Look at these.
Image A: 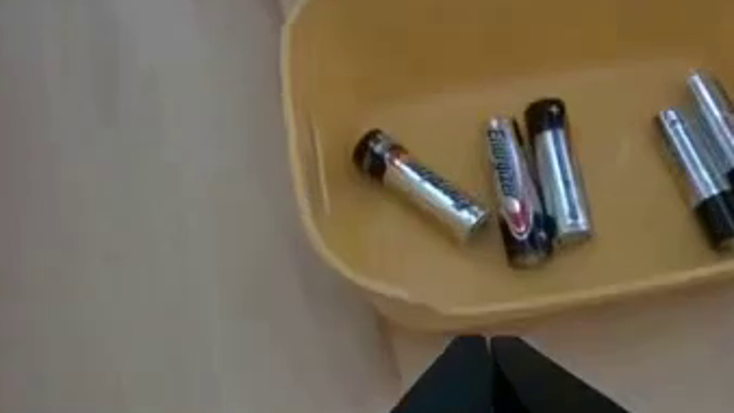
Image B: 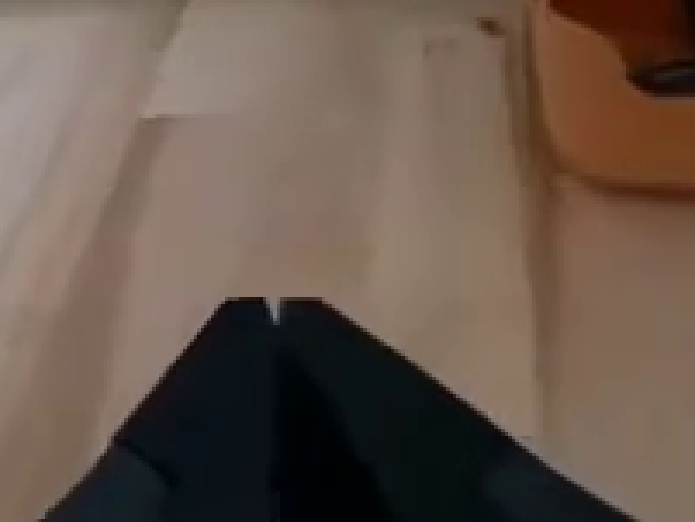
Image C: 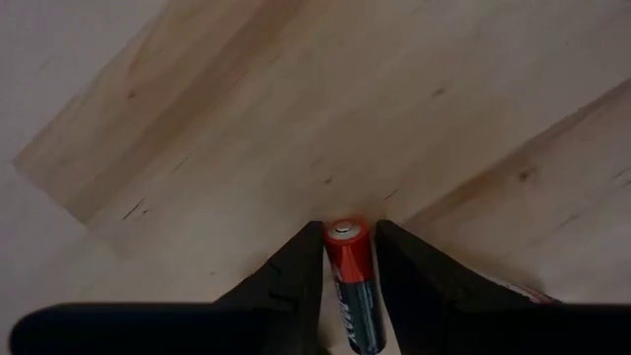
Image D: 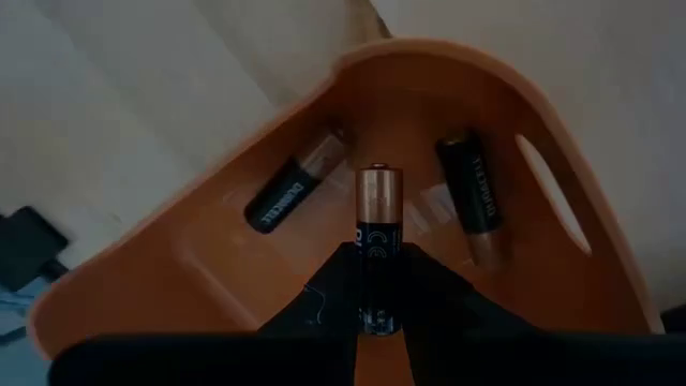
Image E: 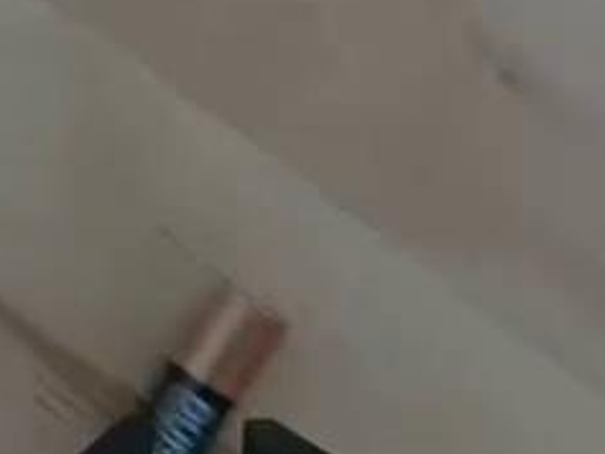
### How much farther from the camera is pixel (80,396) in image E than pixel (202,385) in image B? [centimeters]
5.4 centimetres

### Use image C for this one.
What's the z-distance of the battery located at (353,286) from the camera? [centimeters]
Approximately 9.9 centimetres

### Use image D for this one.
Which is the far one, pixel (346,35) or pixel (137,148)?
Pixel (137,148)

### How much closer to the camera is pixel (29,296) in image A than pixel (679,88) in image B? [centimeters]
11.4 centimetres

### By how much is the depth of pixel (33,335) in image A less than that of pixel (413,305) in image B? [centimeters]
9.6 centimetres

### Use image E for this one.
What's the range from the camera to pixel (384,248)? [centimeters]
Approximately 14.8 centimetres

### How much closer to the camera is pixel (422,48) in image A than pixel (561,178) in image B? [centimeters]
12.9 centimetres

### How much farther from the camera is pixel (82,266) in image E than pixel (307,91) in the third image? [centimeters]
5.4 centimetres

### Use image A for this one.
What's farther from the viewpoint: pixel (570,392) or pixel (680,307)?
Pixel (680,307)

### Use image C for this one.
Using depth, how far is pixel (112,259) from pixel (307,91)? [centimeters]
Approximately 8.6 centimetres

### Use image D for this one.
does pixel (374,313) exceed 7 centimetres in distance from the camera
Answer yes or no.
Yes

